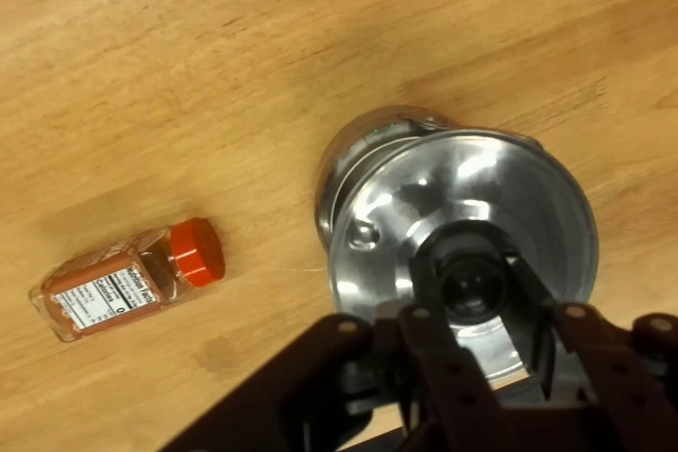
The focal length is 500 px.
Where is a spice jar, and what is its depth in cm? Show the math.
Position in the image: (122, 281)
Edge pixels: (115, 244), (142, 318)
Size in the image = √((142 − 115)² + (318 − 244)²) = 79 px
Real size ≈ 4.9 cm
Depth = focal length × real size ÷ size in the image = 500 × 4.9 ÷ 79 = 31.0 cm
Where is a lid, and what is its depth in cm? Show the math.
Position in the image: (195, 245)
Edge pixels: (185, 221), (209, 282)
Size in the image = √((209 − 185)² + (282 − 221)²) = 66 px
Real size ≈ 4.1 cm
Depth = focal length × real size ÷ size in the image = 500 × 4.1 ÷ 66 = 31.1 cm
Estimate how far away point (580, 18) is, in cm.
32.3
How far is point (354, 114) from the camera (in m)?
0.33
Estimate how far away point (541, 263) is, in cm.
17.6
